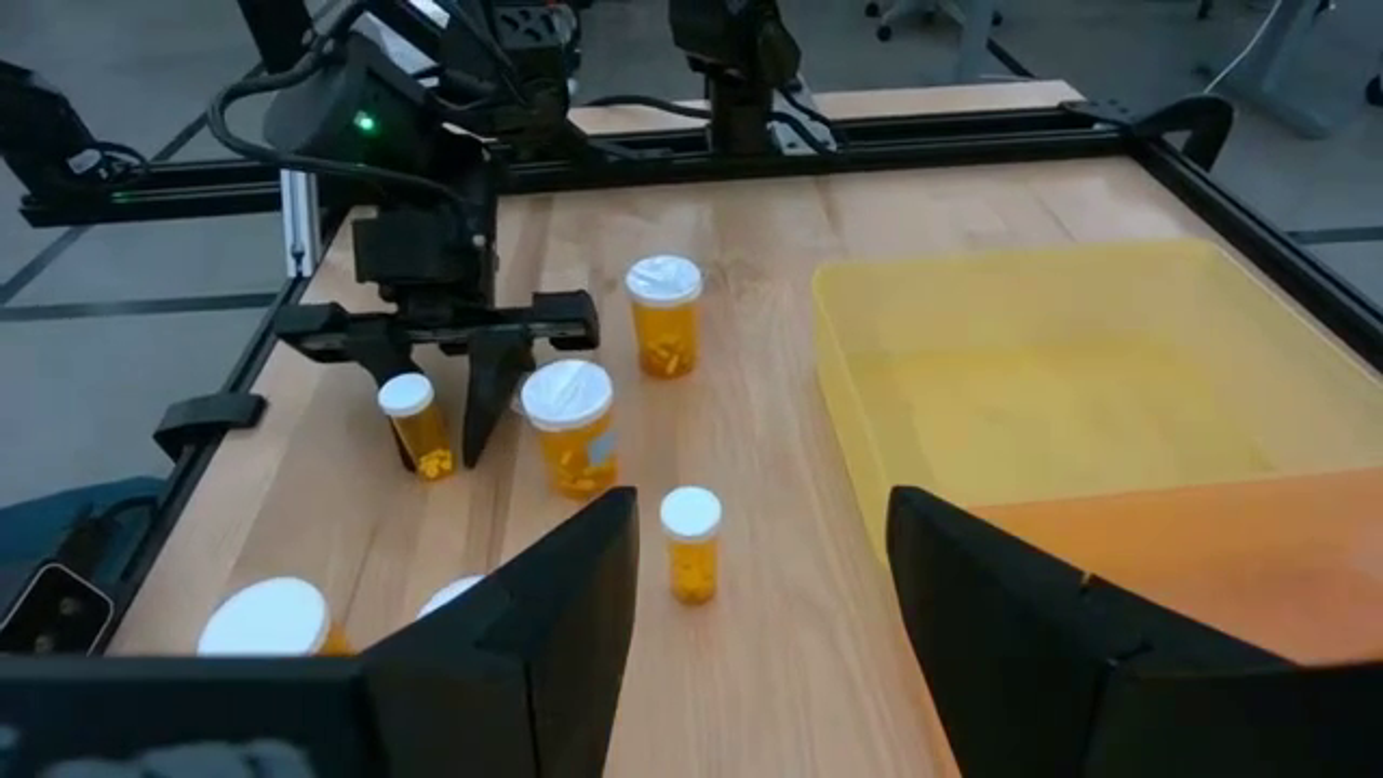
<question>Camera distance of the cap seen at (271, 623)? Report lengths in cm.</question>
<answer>The depth is 26.6 centimetres.</answer>
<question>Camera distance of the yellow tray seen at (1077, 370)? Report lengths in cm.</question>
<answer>The depth is 44.4 centimetres.</answer>
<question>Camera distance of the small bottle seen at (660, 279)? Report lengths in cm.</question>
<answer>The depth is 41.7 centimetres.</answer>
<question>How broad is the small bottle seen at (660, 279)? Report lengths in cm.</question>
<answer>It's about 3.8 centimetres across.</answer>
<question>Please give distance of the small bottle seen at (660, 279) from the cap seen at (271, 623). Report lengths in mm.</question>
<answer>Straight line: 259 millimetres.</answer>
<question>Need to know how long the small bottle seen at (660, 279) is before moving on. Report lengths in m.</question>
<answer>About 0.076 metres, I think.</answer>
